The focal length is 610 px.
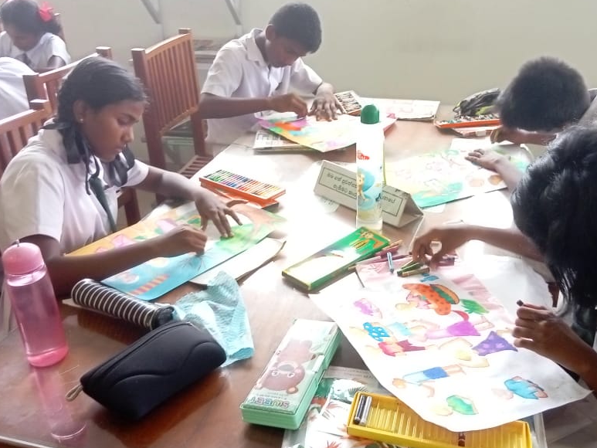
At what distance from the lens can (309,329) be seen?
859 mm

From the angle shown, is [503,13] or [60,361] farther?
[503,13]

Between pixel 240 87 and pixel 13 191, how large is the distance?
3.45 feet

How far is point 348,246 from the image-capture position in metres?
1.10

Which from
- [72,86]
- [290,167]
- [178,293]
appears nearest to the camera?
[178,293]

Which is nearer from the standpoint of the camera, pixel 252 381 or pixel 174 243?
pixel 252 381

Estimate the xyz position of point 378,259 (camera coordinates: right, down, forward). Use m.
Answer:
(0.14, 0.06, 1.05)

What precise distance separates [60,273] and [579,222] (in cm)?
80

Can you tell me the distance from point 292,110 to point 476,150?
0.58 metres

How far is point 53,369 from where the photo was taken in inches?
32.7

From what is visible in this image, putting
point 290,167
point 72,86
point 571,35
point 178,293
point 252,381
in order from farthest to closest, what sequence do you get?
1. point 571,35
2. point 290,167
3. point 72,86
4. point 178,293
5. point 252,381

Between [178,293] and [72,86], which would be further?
[72,86]

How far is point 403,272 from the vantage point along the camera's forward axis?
1.00 m

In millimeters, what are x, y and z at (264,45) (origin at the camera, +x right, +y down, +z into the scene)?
(-112, -593, 2031)

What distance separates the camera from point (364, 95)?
2752 millimetres

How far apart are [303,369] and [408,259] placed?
342 mm

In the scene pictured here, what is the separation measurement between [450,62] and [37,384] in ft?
7.29

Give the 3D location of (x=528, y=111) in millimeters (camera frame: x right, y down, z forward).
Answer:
(565, -276, 1465)

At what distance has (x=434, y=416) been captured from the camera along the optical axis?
69 cm

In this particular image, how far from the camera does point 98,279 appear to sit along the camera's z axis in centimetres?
103

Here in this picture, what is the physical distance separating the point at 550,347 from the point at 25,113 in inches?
53.1

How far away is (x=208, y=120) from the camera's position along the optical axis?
2085 mm

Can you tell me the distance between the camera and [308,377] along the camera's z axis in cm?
76
